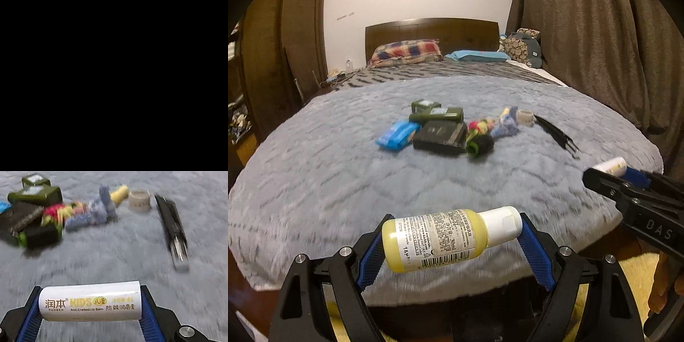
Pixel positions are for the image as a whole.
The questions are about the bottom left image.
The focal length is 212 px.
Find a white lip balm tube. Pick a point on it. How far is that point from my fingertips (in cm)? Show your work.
Where the fingertips would meet: pixel (89, 298), depth ≈ 12.9 cm
White lip balm tube: pixel (91, 302), depth ≈ 10.0 cm
Ahead = object depth - fingertip depth = 10.0 - 12.9 = -2.9 cm
Right of the fingertips ≈ 0.1 cm
Down from the fingertips ≈ -0.6 cm
Distance = √(ahead² + right² + down²) = √((-2.9)² + 0.1² + (-0.6)²) = 3.0 cm
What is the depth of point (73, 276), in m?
0.224
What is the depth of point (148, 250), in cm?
24.1
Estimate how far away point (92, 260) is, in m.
0.238
